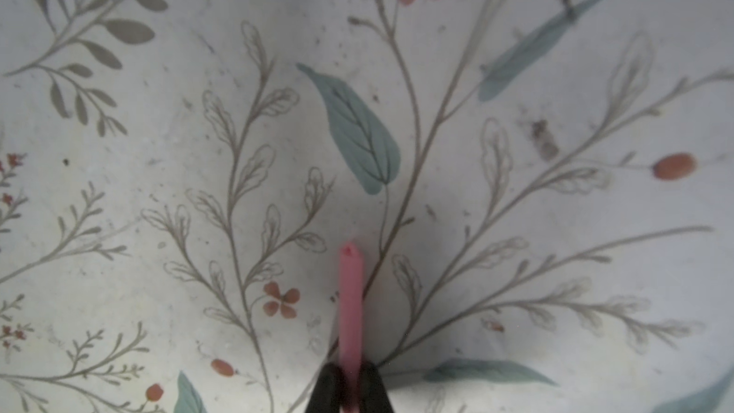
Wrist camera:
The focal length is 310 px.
For pointing at the pink stylus at (x=349, y=257), the required shift in the wrist image is up.
The gripper's remaining advance to be level with the pink stylus at (x=349, y=257) is 0.8 centimetres.
